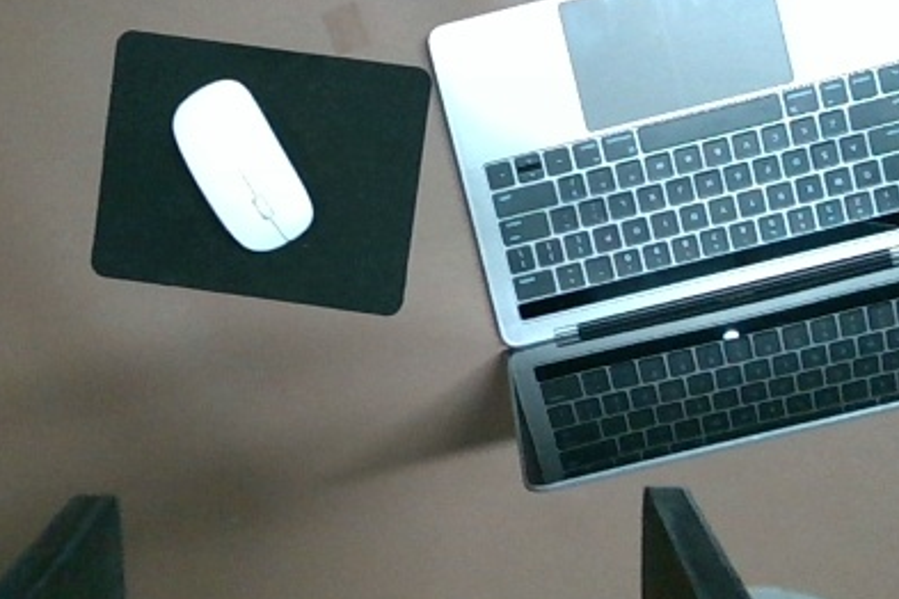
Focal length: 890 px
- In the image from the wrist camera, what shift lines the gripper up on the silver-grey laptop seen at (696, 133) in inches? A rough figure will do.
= 7 to the right, then 2 up
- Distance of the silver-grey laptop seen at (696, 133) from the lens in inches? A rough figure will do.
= 22
